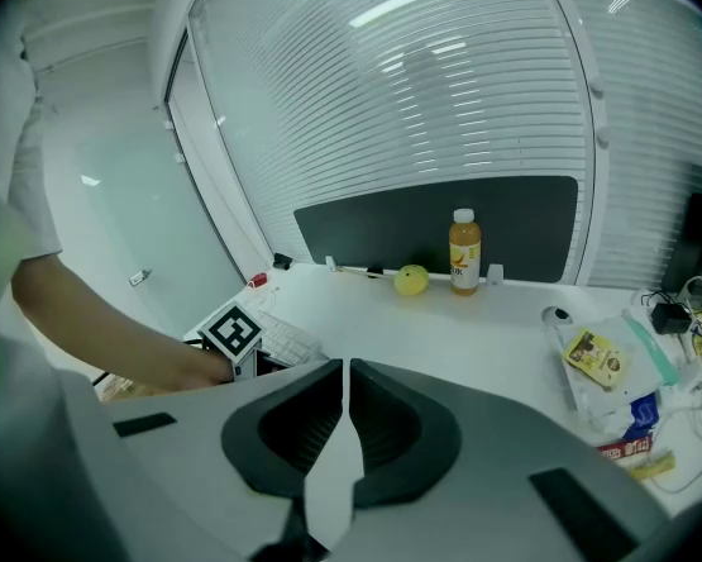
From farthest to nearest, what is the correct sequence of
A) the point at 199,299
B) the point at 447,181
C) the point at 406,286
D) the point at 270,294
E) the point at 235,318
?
the point at 199,299 → the point at 270,294 → the point at 406,286 → the point at 447,181 → the point at 235,318

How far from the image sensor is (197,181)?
3.897 feet

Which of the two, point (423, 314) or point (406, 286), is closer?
point (423, 314)

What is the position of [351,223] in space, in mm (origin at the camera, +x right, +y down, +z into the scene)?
(0, -162, 525)

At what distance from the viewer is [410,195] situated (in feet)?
1.263

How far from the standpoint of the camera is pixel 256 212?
806mm

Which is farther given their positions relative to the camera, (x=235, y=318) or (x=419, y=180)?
(x=419, y=180)

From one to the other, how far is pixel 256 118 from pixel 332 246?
20.81 inches

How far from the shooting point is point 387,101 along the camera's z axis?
0.993ft

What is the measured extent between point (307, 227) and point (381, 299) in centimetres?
35.8

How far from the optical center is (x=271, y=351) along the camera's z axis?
424 millimetres

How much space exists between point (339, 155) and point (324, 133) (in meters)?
0.074

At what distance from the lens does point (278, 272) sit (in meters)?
0.805

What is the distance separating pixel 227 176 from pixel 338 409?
186.3cm

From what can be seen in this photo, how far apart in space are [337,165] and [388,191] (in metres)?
0.168

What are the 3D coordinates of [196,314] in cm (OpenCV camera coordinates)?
(-134.0, 30.5, 140.1)

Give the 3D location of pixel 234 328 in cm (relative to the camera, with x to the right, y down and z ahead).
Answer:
(-15.1, 6.3, 22.5)

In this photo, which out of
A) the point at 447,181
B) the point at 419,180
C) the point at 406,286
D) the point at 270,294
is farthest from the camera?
the point at 270,294

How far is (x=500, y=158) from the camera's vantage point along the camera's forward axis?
259mm

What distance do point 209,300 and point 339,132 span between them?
1.700 meters

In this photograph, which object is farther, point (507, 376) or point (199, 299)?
point (199, 299)

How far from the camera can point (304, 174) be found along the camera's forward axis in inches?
20.90

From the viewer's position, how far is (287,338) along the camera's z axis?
435 millimetres
